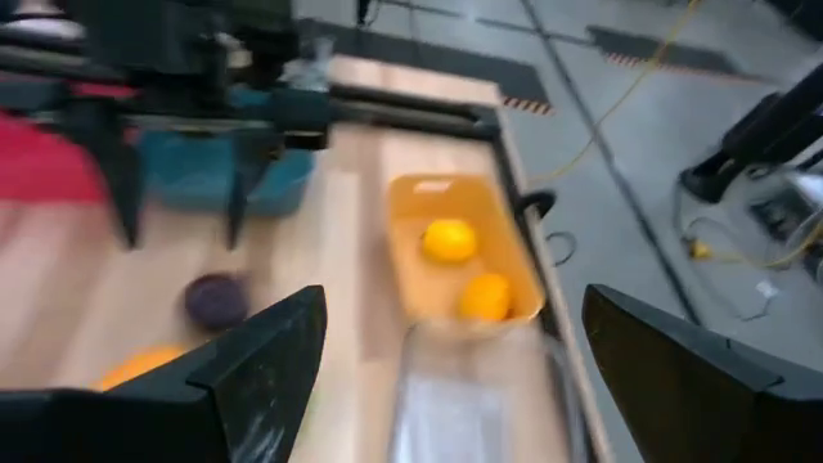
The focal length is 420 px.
Prompt: Which image half, left or right, should the arm drop a lid in so it is on the other side from the dark purple fruit located at (215, 301)?
Response: right

Prompt: Suppose someone at the camera is told the yellow fruit located at (450, 238) is rightward of the dark purple fruit located at (215, 301). Were they told the truth?
Response: yes

